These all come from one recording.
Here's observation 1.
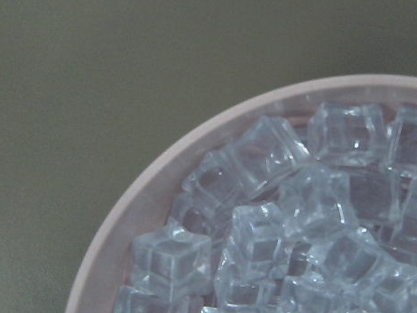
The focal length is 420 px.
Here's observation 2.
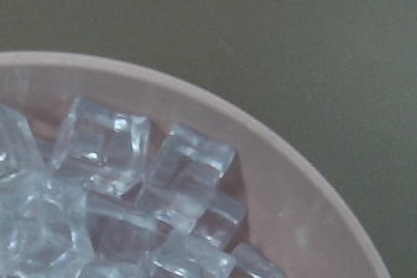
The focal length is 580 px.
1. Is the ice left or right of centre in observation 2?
left
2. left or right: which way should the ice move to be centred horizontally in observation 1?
left
